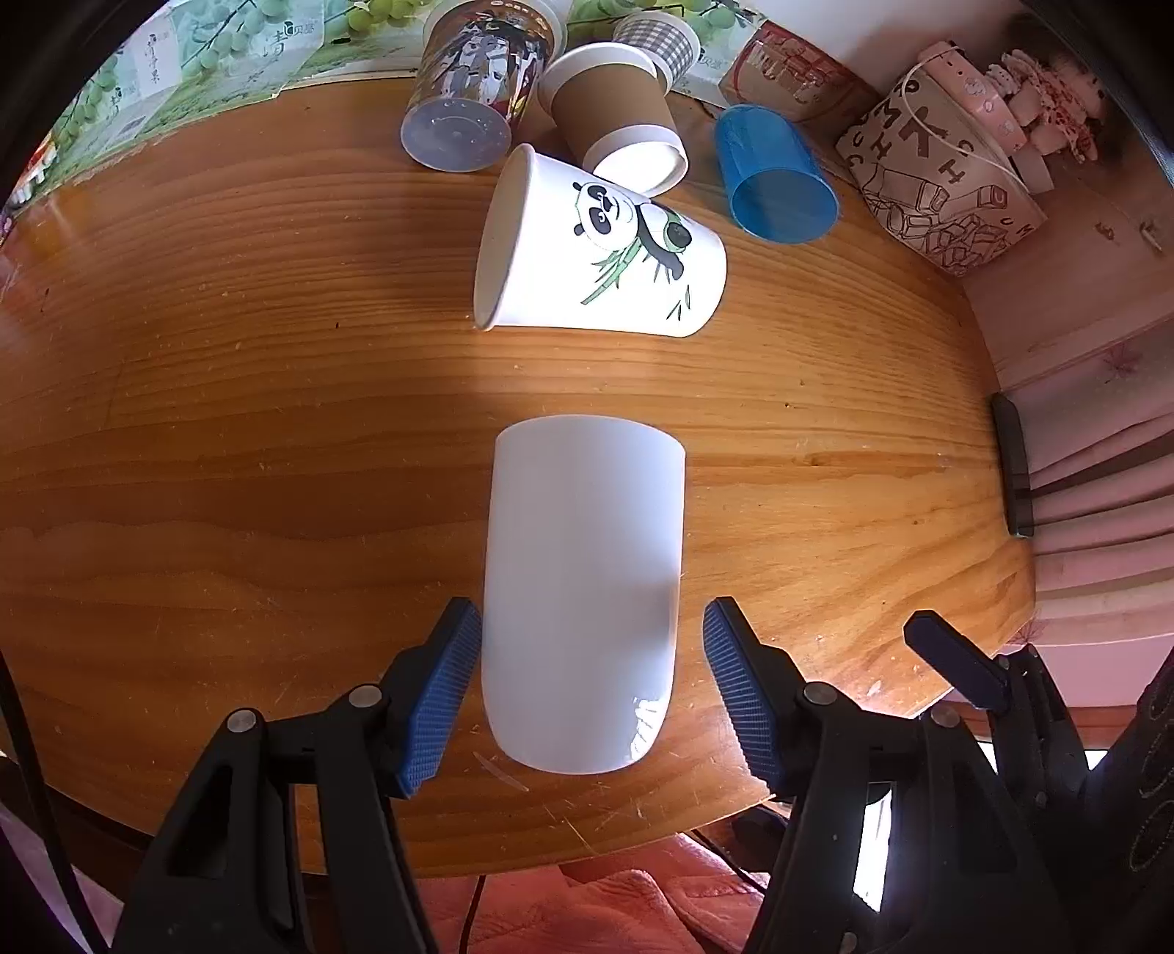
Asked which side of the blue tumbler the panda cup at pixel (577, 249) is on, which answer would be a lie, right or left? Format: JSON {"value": "right"}
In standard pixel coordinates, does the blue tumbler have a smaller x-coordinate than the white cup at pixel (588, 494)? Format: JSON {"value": "no"}
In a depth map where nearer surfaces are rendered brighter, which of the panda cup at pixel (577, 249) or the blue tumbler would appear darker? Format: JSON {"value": "the blue tumbler"}
